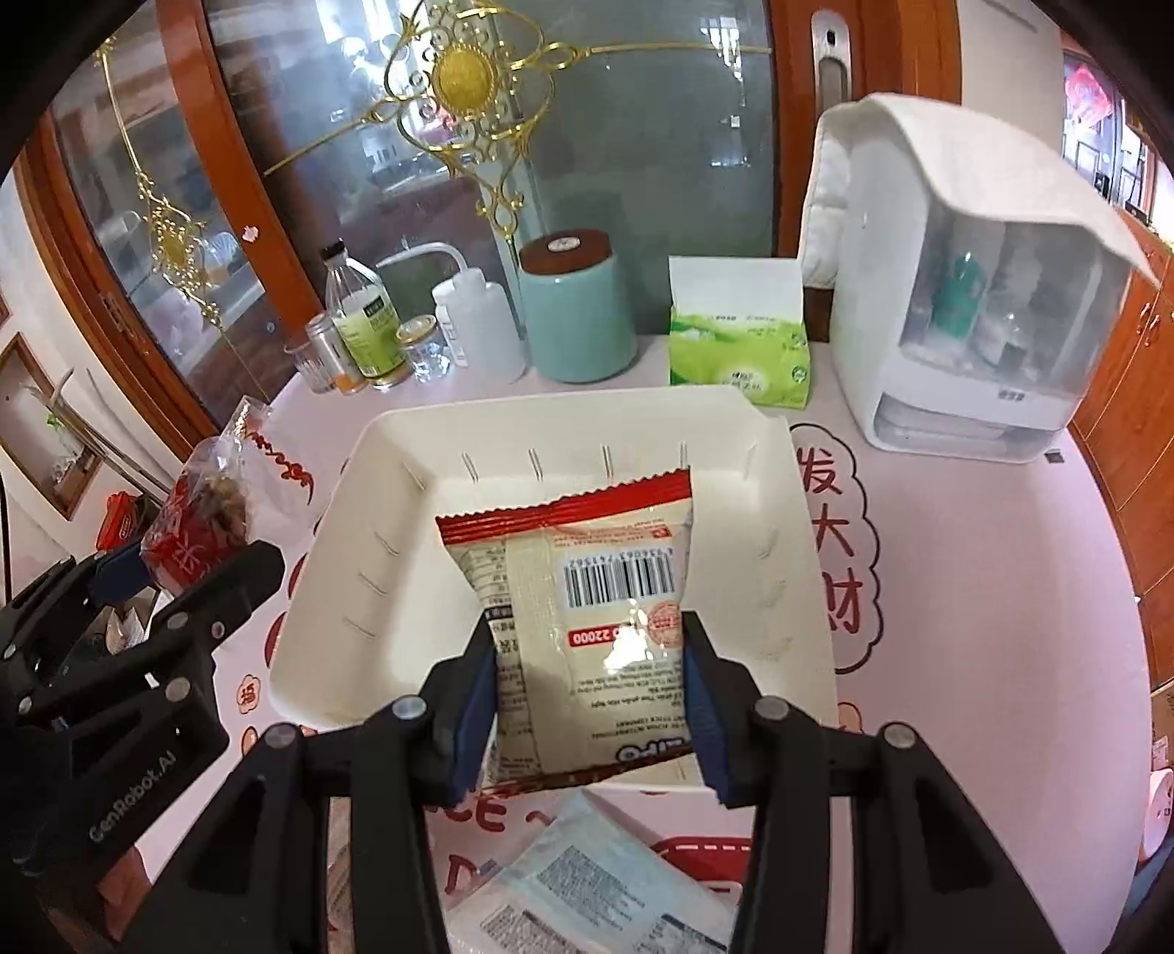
**For a two-finger grasp, how wide is the barcode near 605,577? Tell me briefly.**
1.1 centimeters or so.

**Pick the farther one: the white appliance near 952,323 or the barcode near 605,577. Tell me briefly.**
Probably the white appliance.

**Determine the length of the barcode near 605,577. Tell me briefly.**
2.6 centimeters end to end.

